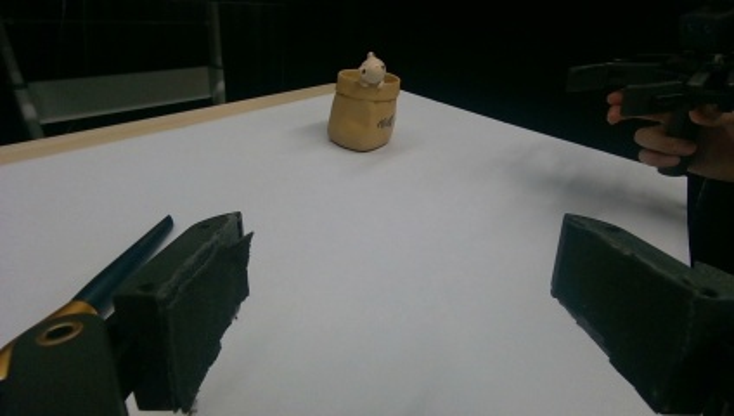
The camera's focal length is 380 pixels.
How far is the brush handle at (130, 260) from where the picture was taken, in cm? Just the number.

22.7

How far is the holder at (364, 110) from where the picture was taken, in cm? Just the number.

40.9

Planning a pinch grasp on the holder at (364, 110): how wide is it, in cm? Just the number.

7.1

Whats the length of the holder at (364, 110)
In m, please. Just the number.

0.101

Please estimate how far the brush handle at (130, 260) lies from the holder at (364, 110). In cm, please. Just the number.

27.0

